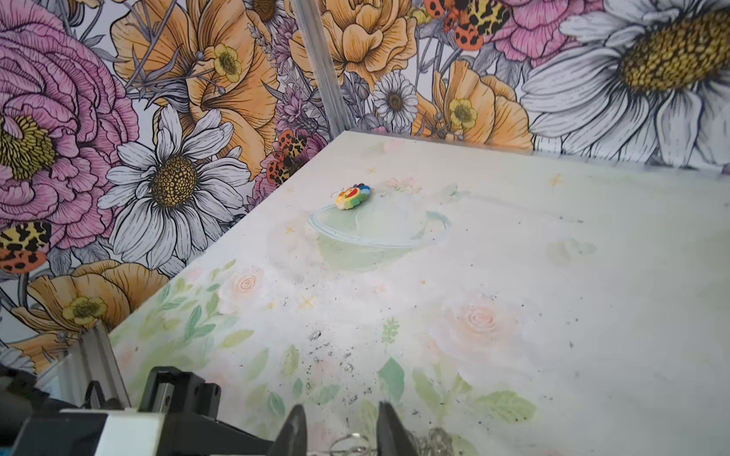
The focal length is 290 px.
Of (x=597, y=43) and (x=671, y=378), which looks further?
(x=597, y=43)

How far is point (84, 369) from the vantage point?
45.5cm

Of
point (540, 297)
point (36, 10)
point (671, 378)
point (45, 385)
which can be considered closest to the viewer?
point (671, 378)

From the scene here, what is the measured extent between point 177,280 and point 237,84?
1.353ft

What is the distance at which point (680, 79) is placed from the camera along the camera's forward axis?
0.42 meters

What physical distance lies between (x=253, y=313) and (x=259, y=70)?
0.51 meters

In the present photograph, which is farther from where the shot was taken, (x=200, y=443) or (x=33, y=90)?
(x=33, y=90)

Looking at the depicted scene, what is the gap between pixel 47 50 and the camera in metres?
0.41

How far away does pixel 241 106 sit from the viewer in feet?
2.14

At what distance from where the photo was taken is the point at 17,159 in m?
0.41

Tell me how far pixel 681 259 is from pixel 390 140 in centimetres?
52.1

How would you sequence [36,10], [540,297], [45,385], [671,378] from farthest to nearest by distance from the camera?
[45,385]
[36,10]
[540,297]
[671,378]

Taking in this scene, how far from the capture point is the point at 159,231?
579mm

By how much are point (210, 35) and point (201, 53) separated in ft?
0.12

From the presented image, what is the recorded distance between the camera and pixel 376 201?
57.3 centimetres

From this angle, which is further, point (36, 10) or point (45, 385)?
point (45, 385)

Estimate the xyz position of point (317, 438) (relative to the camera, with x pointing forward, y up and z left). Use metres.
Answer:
(0.304, -0.220, 0.054)

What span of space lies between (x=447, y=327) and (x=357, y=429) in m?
0.15

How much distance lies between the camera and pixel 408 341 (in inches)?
14.21

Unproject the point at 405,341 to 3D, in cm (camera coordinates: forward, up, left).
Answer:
(36.2, -13.5, -5.0)

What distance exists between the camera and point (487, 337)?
1.126 ft

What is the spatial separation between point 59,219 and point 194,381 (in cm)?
48.8

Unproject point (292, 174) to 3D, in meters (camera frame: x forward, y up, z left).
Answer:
(0.805, 0.135, 0.205)
